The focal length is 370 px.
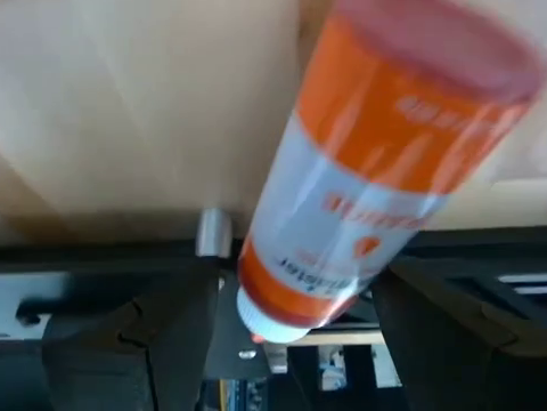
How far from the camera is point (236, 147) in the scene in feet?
0.357

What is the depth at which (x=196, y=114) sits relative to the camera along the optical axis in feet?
0.320

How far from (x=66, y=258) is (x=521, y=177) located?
170mm

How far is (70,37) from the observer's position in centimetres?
7.8

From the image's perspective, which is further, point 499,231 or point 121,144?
point 499,231

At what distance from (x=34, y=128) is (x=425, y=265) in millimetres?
139

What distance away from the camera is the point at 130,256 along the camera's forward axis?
0.481 feet

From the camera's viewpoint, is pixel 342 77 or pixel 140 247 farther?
pixel 140 247

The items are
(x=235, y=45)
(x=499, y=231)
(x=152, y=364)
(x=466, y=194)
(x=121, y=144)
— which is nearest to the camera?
(x=152, y=364)

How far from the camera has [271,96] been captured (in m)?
0.093

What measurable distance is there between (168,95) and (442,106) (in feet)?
0.210

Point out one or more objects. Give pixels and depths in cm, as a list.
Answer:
- orange-labelled bottle (375,182): 6.8 cm

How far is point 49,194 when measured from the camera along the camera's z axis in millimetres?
125

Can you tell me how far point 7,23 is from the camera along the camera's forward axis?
7.5 centimetres

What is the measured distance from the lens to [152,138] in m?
0.105

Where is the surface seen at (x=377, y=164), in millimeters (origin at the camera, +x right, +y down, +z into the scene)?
(18, -7, 65)

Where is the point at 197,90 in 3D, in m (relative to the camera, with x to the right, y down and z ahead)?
(-0.019, -0.028, 0.091)

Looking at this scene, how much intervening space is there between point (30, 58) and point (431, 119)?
86mm
